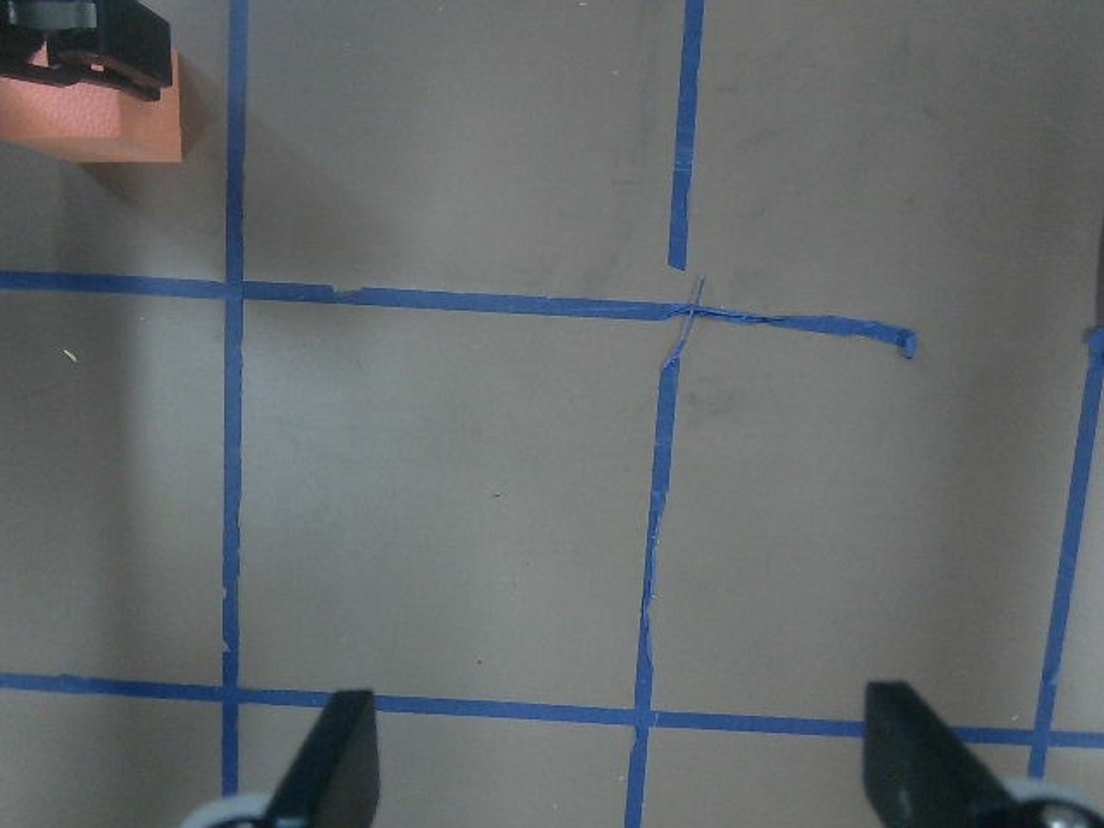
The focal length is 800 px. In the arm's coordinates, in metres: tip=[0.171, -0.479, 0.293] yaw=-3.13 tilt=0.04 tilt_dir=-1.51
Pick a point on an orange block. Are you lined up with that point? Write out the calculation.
Orange block: pixel (81, 121)
Going straight down, the gripper lands at: (582, 486)
Offset right in the image ≈ -0.233 m
Offset up in the image ≈ 0.191 m
Image right, in the arm's axes = (cos(yaw), sin(yaw)) = (cos(-3.13), sin(-3.13)) = (-1.000, -0.012)
Image up, in the arm's axes = (-sin(yaw), cos(yaw)) = (0.012, -1.000)
Move = offset right × image right + offset up × image up = -0.233 × (-1.000, -0.012) + 0.191 × (0.012, -1.000) = (0.235, -0.188) m
New position = tip + move = (0.171, -0.479) + (0.235, -0.188) = (0.406, -0.667) m
Distance to move = √(0.235² + (-0.188)²) = 0.301 m
Lined up (within 0.02 m)? 0.301 ≥ 0.02, so no
